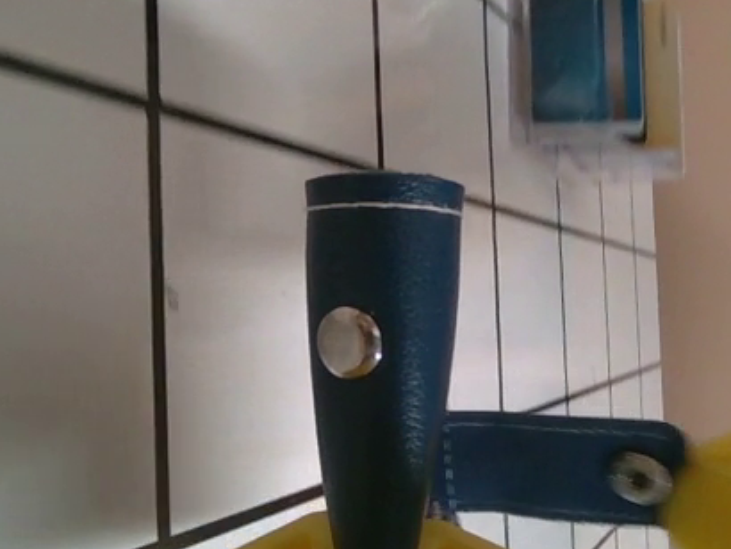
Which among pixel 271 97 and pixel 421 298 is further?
pixel 271 97

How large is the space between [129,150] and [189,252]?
0.090ft

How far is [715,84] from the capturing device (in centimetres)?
70.5

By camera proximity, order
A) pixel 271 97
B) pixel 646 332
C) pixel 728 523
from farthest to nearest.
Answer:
pixel 646 332, pixel 271 97, pixel 728 523

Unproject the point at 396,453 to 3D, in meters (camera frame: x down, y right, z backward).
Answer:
(0.017, 0.003, -0.065)

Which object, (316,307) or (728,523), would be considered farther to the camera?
(728,523)

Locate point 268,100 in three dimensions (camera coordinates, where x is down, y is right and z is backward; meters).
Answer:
(-0.048, -0.027, -0.198)

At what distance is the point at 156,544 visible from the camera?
0.154 metres

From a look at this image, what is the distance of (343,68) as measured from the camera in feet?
0.758

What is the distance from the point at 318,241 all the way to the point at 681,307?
28.05 inches

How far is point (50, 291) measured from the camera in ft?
0.450

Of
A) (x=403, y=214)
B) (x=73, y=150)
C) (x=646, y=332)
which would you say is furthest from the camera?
(x=646, y=332)

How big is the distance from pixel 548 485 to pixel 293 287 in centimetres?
9.5

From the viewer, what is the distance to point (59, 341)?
5.43 inches

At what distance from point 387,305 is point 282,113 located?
148 mm

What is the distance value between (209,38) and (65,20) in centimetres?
4.2

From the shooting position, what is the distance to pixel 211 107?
17.9 centimetres

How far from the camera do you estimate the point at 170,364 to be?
16.1 centimetres

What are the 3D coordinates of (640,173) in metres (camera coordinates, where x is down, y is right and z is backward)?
(-0.057, 0.155, -0.397)

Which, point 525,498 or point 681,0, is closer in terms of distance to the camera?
point 525,498

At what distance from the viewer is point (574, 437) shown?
0.131 m

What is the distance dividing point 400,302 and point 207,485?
121 millimetres

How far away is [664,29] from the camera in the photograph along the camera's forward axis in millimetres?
382
